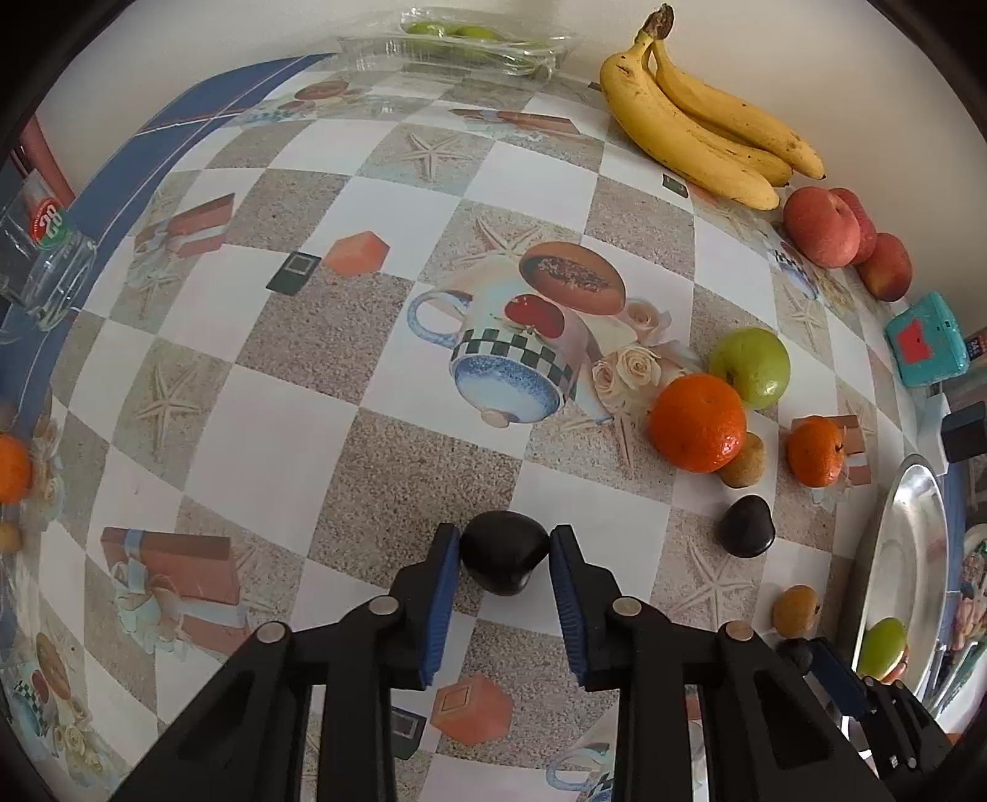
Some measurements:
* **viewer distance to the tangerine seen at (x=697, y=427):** 126mm
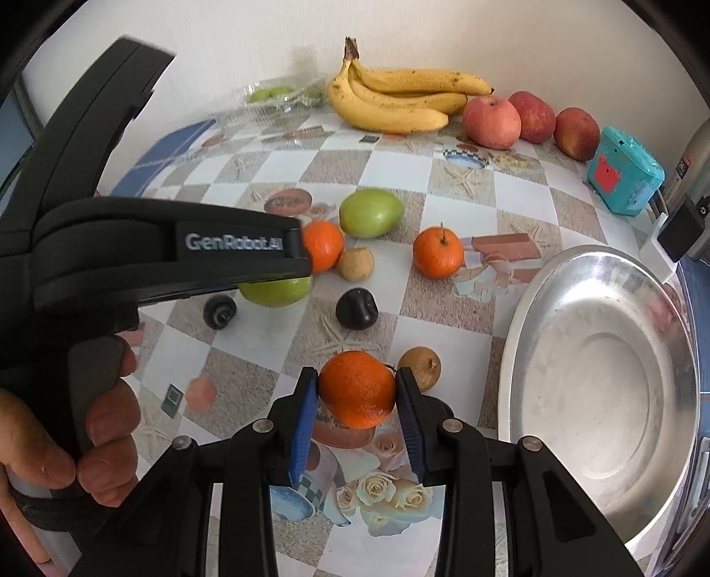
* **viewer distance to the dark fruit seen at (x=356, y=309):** 171mm
